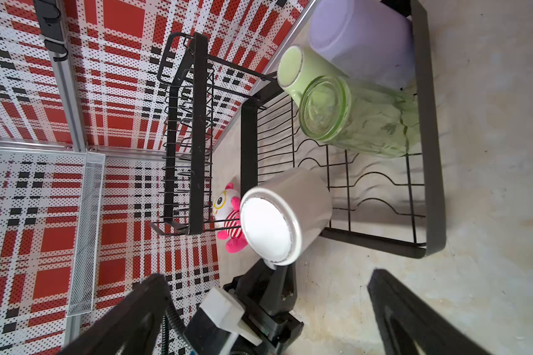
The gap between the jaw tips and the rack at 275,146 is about 18 inches.
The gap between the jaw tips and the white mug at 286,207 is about 5 inches.
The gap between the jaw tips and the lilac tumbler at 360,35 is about 9 inches.
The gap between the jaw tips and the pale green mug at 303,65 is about 11 inches.
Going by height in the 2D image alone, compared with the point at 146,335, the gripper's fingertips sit higher.
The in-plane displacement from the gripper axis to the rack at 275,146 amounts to 1 inch to the right and 4 inches down.
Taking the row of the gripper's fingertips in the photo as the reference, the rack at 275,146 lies above it.
